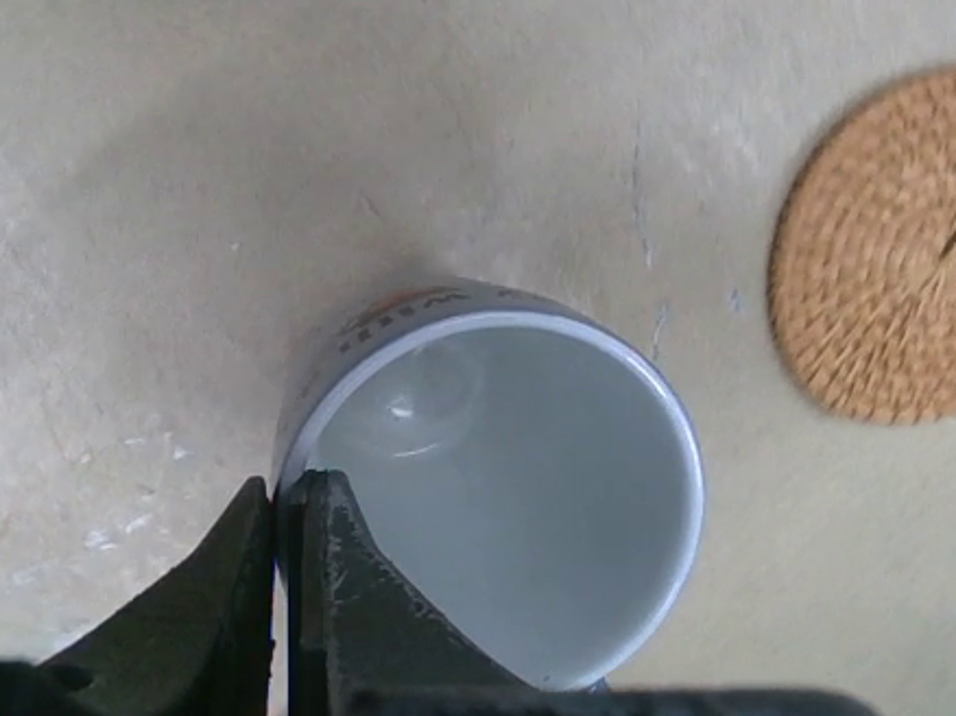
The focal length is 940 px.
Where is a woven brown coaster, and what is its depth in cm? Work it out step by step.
Pixel: (941, 228)
Edge pixels: (937, 70), (937, 418)
Size in the image = 418 − 70 = 348 px
Physical size ≈ 9.7 cm
Distance = focal length × physical size / size in the image = 940 × 9.7 / 348 = 26.2 cm
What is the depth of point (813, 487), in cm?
27.0
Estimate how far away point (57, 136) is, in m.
0.202
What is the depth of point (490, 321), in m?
0.137
